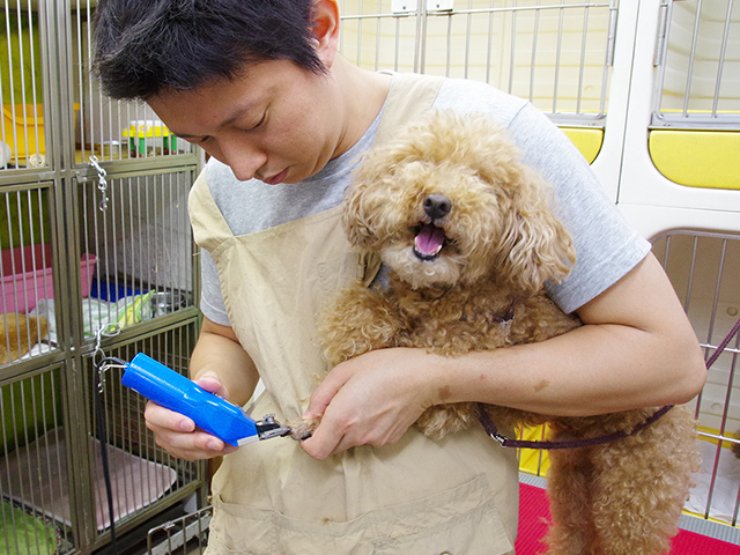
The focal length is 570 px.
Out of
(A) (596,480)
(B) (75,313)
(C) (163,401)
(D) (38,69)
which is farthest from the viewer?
(D) (38,69)

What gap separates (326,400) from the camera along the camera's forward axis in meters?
0.74

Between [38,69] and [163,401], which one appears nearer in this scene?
[163,401]

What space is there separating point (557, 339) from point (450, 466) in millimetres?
220

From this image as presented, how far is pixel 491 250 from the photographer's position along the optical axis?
2.44ft

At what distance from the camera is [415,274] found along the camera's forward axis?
732mm

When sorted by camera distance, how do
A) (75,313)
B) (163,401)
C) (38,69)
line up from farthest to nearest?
(38,69)
(75,313)
(163,401)

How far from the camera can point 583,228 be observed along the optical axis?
737 millimetres

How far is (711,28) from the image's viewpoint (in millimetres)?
1683

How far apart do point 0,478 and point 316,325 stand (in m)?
1.27

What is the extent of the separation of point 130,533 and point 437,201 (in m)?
1.72

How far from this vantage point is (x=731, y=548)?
1.29 metres

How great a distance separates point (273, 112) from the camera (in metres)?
0.68

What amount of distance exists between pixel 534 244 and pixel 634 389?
0.23 metres

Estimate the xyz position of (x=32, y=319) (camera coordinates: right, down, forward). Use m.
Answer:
(-0.91, 0.11, 1.54)

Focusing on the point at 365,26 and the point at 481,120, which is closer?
the point at 481,120

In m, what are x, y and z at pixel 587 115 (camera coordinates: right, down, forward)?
(0.53, -0.40, 1.40)

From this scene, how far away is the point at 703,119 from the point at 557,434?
0.82 metres

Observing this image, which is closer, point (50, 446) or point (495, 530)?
point (495, 530)

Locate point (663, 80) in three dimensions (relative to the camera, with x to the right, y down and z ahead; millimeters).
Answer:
(673, -452, 1315)

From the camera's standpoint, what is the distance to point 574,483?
100cm

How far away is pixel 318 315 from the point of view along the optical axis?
82cm

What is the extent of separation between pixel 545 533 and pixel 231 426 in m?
0.94
